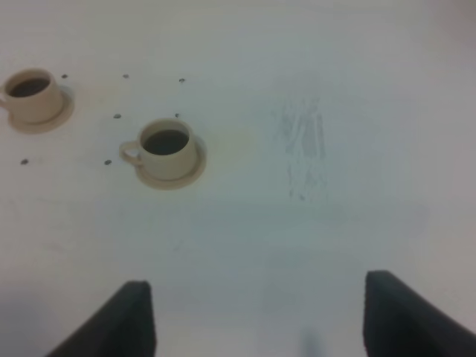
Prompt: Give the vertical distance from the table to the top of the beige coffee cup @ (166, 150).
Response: 4.5 centimetres

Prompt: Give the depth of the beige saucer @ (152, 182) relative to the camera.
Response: 45.4 centimetres

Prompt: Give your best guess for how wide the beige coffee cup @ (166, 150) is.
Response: 6.3 centimetres

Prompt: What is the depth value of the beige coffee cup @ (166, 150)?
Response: 46.0 centimetres

